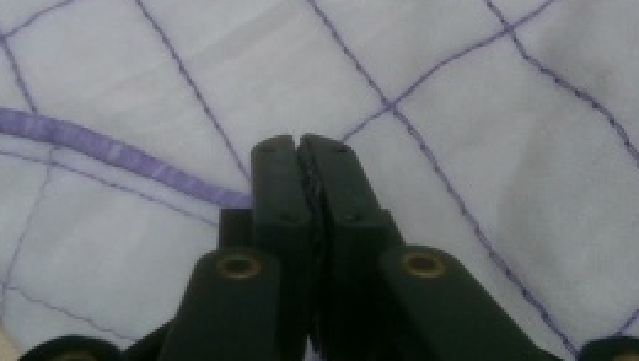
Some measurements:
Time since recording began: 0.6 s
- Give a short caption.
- Black gripper over white fabric with purple stitching
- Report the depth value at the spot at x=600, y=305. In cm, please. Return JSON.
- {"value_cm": 14.2}
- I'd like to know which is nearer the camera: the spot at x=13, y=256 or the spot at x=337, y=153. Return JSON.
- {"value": "spot at x=337, y=153"}
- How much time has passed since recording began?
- 0.6 seconds have passed since recording began.
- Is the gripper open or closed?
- Closed, or very nearly so
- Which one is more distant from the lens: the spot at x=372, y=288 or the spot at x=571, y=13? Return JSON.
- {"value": "spot at x=571, y=13"}
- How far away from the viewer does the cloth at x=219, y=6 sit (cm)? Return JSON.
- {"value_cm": 16.8}
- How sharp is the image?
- The image is somewhat soft and grainy, with slight blur.
